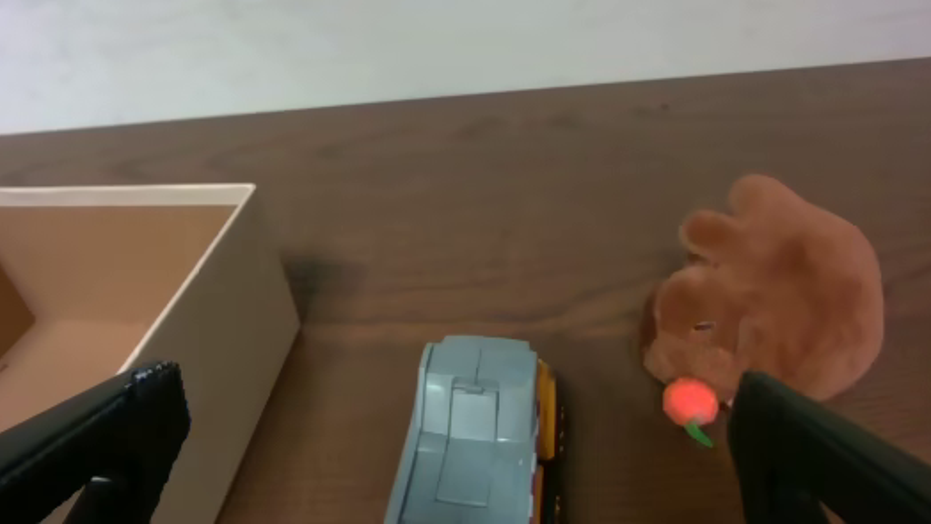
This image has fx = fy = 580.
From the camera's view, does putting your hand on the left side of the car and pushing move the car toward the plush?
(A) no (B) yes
B
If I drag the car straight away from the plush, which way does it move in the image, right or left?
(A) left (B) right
A
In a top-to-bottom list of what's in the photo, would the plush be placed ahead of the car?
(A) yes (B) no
A
